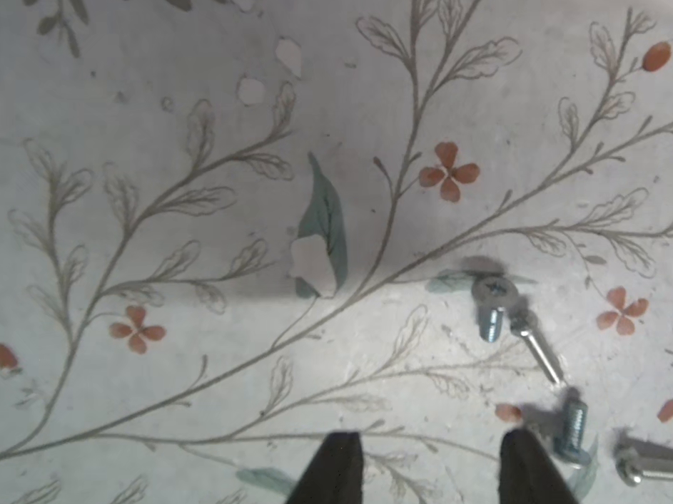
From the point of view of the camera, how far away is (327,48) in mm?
110

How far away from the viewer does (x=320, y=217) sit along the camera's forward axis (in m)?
0.12

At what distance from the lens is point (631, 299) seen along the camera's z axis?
0.12m

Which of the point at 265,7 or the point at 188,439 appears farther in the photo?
the point at 188,439

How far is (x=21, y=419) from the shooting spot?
154 mm

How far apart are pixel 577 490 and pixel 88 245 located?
14.6 cm

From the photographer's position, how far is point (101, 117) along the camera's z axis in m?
0.12

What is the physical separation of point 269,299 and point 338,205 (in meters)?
0.03

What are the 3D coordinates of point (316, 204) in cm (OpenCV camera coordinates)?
(-0.4, -1.2, 12.3)

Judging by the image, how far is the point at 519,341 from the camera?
0.422 ft

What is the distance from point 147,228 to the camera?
130 millimetres

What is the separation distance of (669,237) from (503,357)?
0.178ft

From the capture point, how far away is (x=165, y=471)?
155mm

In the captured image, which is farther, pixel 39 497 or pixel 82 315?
pixel 39 497

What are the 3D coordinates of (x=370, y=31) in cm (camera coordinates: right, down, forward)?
(0.8, -4.7, 10.7)

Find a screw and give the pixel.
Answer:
[572,430]

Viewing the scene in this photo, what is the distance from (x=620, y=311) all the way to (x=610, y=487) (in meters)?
0.06

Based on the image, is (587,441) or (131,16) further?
(131,16)
